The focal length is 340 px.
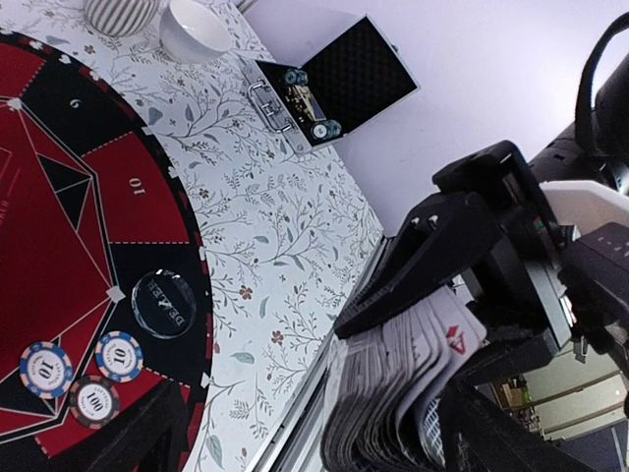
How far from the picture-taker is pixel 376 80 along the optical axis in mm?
657

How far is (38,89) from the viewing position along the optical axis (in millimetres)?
232

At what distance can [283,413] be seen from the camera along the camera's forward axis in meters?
0.32

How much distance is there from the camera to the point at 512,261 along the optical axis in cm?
11.6

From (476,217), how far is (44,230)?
0.932ft

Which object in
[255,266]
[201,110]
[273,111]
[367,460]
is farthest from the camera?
[273,111]

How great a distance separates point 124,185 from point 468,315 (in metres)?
0.30

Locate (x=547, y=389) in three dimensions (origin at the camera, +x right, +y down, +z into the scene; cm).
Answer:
(343.1, 229.4, 365.1)

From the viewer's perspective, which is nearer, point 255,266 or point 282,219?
point 255,266

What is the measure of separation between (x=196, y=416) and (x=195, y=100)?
390 mm

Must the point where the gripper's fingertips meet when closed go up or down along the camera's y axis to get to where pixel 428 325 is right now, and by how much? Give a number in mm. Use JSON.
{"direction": "up", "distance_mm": 21}

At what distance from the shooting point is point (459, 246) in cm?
11.4

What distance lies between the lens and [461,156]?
2.266 feet

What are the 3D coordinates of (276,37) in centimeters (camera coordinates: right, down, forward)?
(-8.8, -49.1, 75.2)

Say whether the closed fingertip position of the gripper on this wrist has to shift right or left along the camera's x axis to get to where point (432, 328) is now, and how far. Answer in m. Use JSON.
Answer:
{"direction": "right", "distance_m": 0.039}

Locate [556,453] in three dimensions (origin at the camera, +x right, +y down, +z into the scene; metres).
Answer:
(0.052, 0.047, 0.047)

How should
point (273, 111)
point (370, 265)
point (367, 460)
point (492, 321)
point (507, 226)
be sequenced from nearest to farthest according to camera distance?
point (367, 460) → point (507, 226) → point (492, 321) → point (273, 111) → point (370, 265)

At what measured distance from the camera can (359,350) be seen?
0.364ft

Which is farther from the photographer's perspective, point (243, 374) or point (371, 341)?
point (243, 374)

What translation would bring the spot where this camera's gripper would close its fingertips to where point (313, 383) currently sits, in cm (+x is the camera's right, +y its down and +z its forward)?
(0.2, 13.1, 28.2)

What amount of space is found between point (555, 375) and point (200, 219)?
519.5 centimetres

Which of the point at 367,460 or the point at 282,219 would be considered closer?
the point at 367,460

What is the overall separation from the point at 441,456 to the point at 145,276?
0.848ft

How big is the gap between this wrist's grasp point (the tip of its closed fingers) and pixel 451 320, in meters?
0.05

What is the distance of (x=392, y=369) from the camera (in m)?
0.09

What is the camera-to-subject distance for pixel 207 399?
0.858 feet

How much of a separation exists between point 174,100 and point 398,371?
42.1cm
